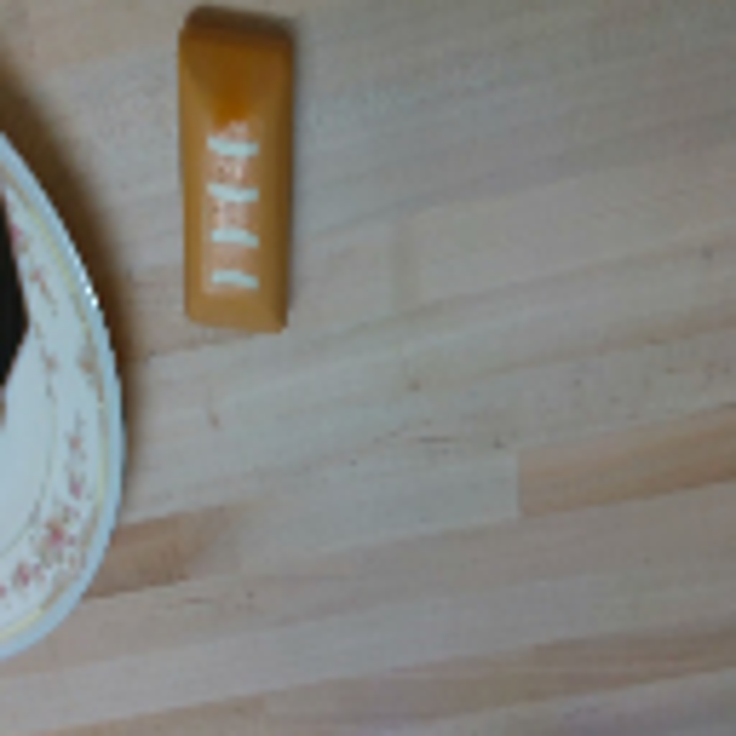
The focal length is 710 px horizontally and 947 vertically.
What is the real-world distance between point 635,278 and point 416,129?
4.66 inches

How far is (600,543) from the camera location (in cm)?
39.2

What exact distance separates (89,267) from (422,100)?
16.7cm

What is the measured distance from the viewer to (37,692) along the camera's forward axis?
1.400ft

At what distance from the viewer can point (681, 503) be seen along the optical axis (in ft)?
1.26

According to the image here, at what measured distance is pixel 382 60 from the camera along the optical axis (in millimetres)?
307

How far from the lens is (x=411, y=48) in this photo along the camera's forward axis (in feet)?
1.00

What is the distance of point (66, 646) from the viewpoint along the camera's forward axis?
1.362ft

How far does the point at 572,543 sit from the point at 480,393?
0.09 metres

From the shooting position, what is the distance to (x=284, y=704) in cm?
42.9

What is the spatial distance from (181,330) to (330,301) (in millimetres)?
75

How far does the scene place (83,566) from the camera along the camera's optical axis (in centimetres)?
38.0

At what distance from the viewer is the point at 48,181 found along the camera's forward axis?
1.069ft

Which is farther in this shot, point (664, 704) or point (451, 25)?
point (664, 704)

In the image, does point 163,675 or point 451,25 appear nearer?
point 451,25

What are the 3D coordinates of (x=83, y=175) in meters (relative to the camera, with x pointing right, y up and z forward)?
(-0.130, 0.065, 0.325)

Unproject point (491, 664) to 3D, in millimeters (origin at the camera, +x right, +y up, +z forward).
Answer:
(72, -131, 420)

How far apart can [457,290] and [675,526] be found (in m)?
0.16

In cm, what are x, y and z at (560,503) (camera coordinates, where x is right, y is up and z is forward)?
(10.3, -5.5, 38.3)

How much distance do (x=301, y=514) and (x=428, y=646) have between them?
0.10 metres
